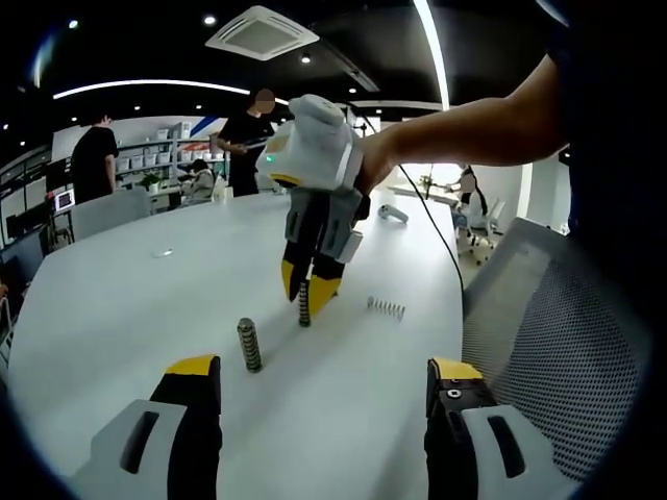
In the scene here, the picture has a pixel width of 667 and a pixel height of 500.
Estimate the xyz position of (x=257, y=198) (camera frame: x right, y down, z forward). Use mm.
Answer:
(-416, -355, 1213)

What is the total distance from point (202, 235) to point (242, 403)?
0.521 m

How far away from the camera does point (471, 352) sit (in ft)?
0.715

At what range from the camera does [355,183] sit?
0.198m

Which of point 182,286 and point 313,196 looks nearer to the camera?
point 313,196

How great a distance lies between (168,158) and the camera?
3.642m

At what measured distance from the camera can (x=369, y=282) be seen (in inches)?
14.31

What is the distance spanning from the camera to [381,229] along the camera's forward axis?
2.292ft

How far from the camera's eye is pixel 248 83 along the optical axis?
10.770 feet

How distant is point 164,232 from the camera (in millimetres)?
571

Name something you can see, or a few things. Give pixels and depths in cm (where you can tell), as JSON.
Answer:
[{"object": "loose spring", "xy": [386, 305], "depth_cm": 30.3}, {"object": "mesh chair", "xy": [563, 344]}, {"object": "dark spring", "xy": [303, 303], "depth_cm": 24.1}]

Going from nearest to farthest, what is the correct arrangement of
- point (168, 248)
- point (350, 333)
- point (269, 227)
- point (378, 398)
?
point (378, 398), point (350, 333), point (168, 248), point (269, 227)

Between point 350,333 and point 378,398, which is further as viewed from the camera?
point 350,333

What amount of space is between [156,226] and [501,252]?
998mm

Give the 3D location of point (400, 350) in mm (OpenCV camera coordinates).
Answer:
(79, 102, 221)

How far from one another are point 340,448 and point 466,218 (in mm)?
3204

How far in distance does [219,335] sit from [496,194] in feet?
17.411

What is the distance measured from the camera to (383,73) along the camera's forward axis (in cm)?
298.9
